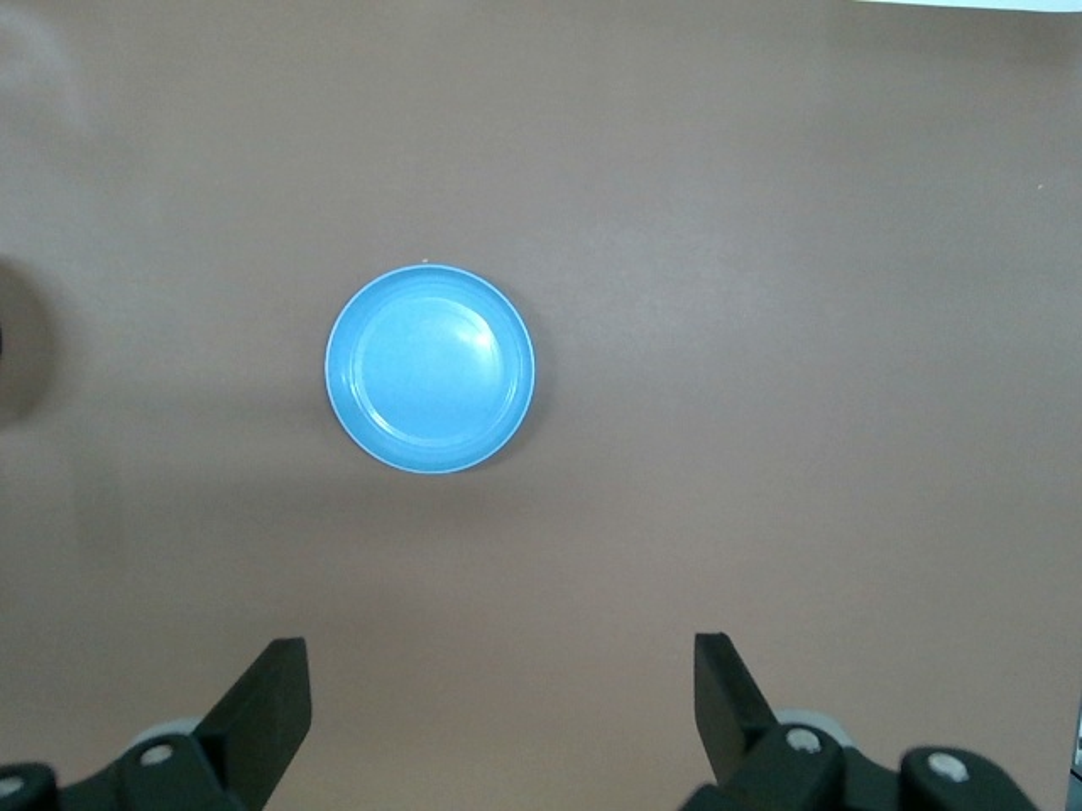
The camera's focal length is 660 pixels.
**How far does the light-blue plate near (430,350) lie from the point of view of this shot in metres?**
0.631 m

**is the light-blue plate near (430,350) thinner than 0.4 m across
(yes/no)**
yes

